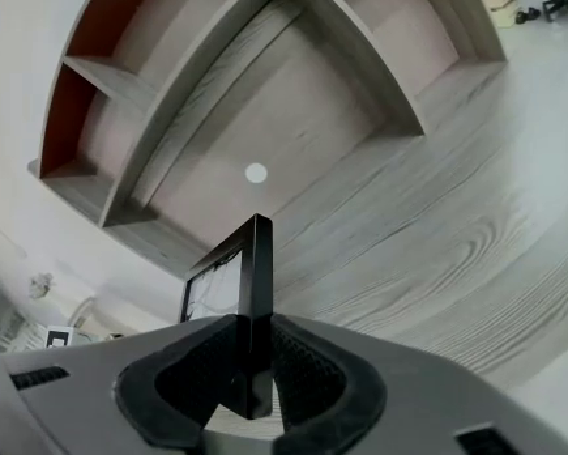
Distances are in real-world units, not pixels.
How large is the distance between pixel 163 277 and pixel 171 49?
75.4 cm

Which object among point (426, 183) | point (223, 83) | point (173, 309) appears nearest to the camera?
point (426, 183)

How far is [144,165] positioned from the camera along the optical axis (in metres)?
0.357

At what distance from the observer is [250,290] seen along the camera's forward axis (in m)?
0.111

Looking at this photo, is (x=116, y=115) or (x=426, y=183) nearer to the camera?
(x=426, y=183)

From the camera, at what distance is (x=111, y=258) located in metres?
0.611

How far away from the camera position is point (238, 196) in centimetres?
46.6

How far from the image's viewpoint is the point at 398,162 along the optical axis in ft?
0.977

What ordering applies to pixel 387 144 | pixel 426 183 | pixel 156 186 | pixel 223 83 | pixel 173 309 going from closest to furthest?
pixel 426 183, pixel 223 83, pixel 387 144, pixel 156 186, pixel 173 309

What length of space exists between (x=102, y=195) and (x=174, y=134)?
0.951ft

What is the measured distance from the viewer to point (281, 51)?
27.9 cm

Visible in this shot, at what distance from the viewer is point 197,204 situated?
0.469m

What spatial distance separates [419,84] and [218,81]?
37.4 cm

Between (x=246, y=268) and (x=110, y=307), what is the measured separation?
1350mm

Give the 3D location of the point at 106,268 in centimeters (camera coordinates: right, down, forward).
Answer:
(-76.9, 19.4, 65.2)

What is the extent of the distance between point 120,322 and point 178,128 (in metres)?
1.398

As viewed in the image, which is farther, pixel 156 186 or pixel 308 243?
pixel 156 186

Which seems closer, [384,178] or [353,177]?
[384,178]

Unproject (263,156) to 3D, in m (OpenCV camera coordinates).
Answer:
(-0.043, -0.154, 0.407)

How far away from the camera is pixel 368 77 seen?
0.281 meters

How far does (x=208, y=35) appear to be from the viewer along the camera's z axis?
0.175 metres

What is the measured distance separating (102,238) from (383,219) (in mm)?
850

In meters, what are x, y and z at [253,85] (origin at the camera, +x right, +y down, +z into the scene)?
(-0.049, -0.264, 0.314)
